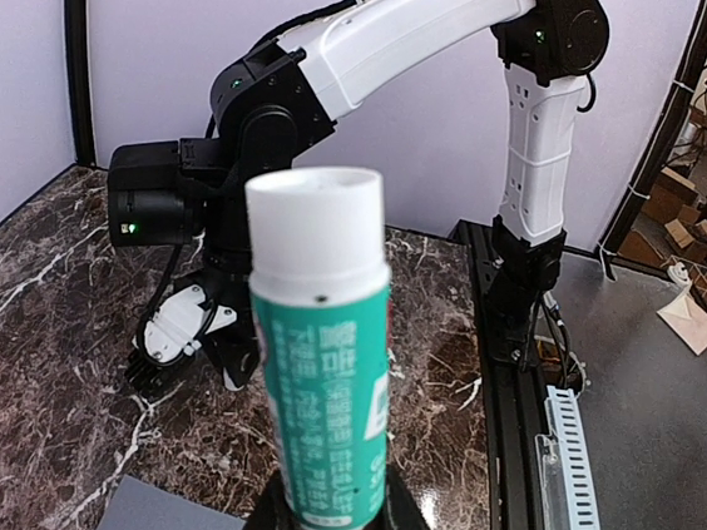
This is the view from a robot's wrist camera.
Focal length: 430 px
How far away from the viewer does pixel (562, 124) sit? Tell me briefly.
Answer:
Pixel (562, 124) lies at roughly 34.7 centimeters from the camera.
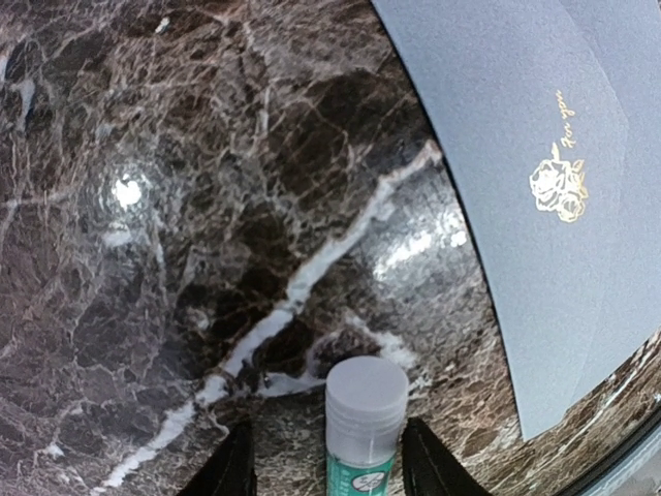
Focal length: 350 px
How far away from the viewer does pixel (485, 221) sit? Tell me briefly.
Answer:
Pixel (485, 221) lies at roughly 7.9 centimeters from the camera.
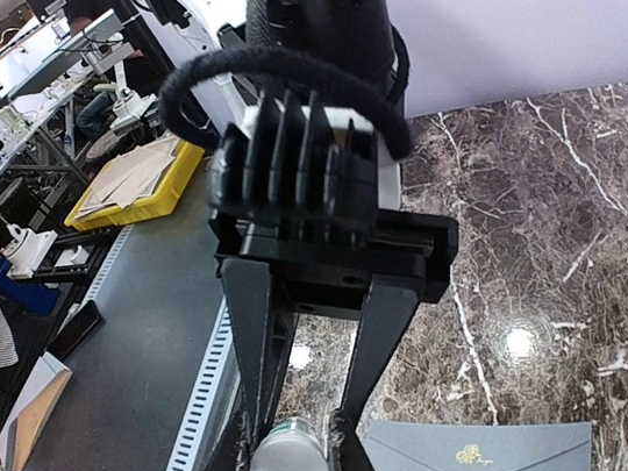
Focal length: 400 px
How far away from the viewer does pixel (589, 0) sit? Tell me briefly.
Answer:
Pixel (589, 0) lies at roughly 47.4 centimeters from the camera.
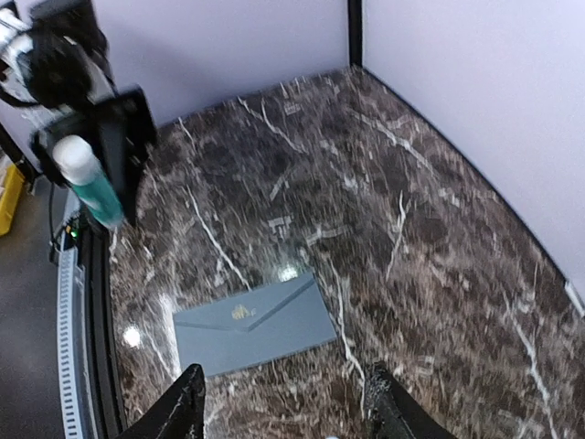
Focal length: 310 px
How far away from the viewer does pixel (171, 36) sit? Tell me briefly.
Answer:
Pixel (171, 36) lies at roughly 62.2 centimeters from the camera.
